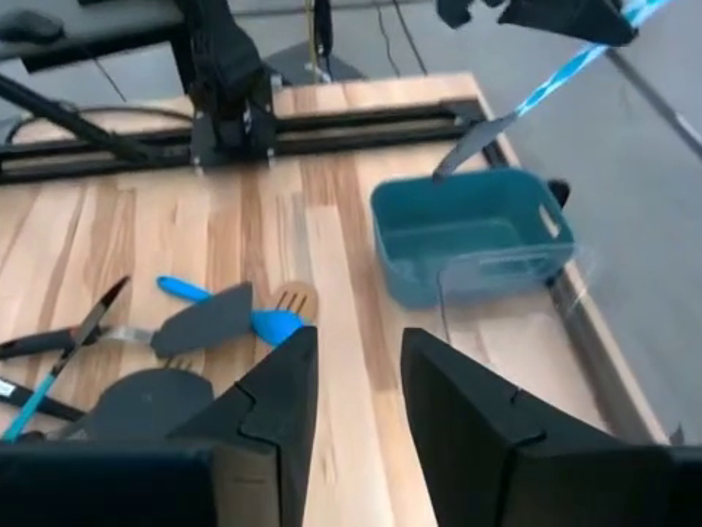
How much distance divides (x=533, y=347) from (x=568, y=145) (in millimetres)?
1849

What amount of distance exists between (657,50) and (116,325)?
3042 millimetres

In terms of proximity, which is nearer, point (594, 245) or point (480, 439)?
point (480, 439)

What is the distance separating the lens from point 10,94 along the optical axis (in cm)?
55.8

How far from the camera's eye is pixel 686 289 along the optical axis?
1660 millimetres

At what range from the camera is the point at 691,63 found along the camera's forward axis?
2.527 metres

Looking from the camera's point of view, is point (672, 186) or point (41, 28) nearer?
point (41, 28)

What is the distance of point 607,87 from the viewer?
2.392 m

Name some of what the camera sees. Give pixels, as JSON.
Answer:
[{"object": "thin utensil", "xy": [536, 91]}]

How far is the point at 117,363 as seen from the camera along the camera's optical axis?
0.495m

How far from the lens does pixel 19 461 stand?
0.108ft

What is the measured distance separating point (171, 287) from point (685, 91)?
2.697 meters

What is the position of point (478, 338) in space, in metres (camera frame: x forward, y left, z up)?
(0.530, -0.139, -0.083)

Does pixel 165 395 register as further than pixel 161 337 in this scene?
No

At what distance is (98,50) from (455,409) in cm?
97.1

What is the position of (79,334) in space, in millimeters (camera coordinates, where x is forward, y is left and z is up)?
(487, 291, -76)

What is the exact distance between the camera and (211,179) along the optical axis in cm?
67.7

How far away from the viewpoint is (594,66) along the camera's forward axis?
8.208 ft
